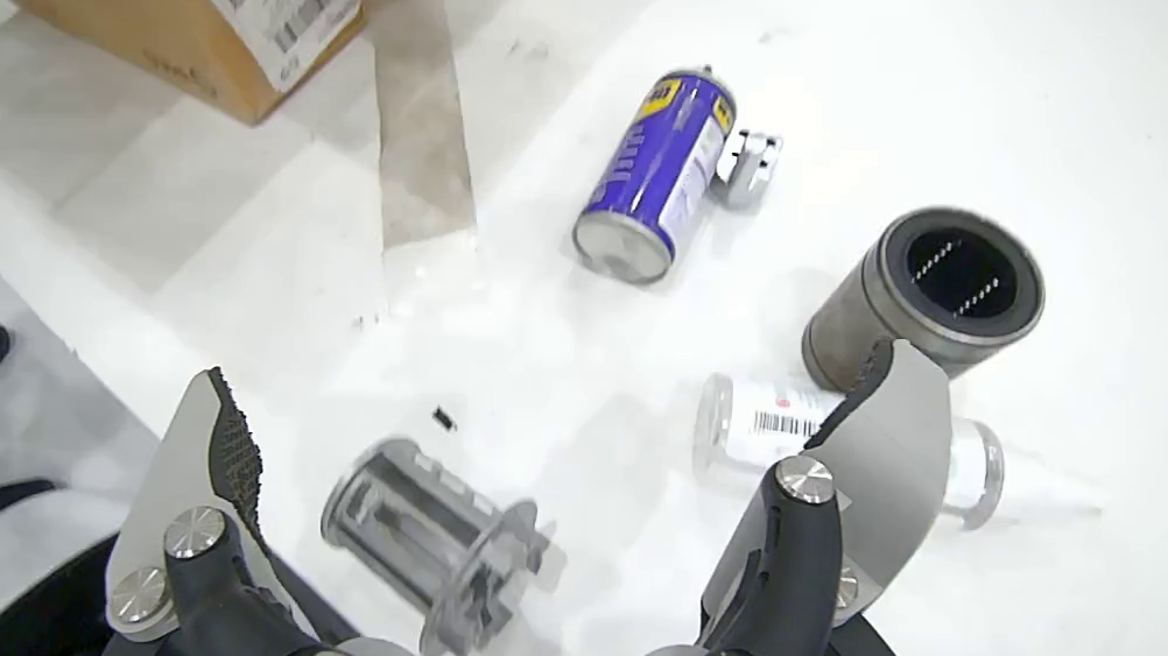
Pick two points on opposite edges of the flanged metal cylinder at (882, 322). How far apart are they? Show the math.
Physical size ~ 8.4 cm
Edge pixels: (806, 367), (1020, 243)
Apparent size = sqrt((1020 - 806)**2 + (367 - 243)**2) = 247 px
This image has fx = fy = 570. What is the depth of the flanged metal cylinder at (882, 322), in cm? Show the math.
Distance from the camera = focal length * physical size / apparent size = 570 * 8.4 / 247 = 19.4 cm
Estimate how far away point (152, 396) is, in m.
0.249
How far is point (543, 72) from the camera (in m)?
0.321
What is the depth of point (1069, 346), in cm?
23.1
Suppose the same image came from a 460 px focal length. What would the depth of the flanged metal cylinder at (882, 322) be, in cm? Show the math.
Distance from the camera = focal length * physical size / apparent size = 460 * 8.4 / 247 = 15.6 cm
